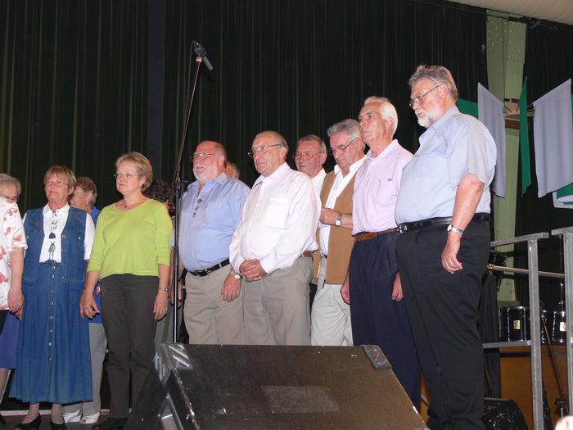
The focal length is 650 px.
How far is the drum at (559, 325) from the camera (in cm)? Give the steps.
Edges: (559, 310), (558, 344)
Actual size parallel to the image plane ≈ 26.2 cm
Size in the image = √((559 - 558)² + (344 - 310)²) = 34 px
Distance = focal length · actual size / size in the image = 650 · 26.2 / 34 = 500.9 cm
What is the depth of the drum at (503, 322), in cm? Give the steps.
Edges: (502, 307), (504, 341)
Actual size parallel to the image plane ≈ 27.3 cm
Size in the image = √((504 - 502)² + (341 - 307)²) = 34 px
Distance = focal length · actual size / size in the image = 650 · 27.3 / 34 = 521.9 cm
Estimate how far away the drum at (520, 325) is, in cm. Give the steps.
Edges: (519, 306), (519, 340)
Actual size parallel to the image plane ≈ 26.9 cm
Size in the image = 340 - 306 = 34 px
Distance = focal length · actual size / size in the image = 650 · 26.9 / 34 = 514.3 cm
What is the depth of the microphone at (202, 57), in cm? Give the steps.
Edges: (195, 40), (209, 70)
Actual size parallel to the image plane ≈ 18.7 cm
Size in the image = √((209 - 195)² + (70 - 40)²) = 33 px
Distance = focal length · actual size / size in the image = 650 · 18.7 / 33 = 368.3 cm
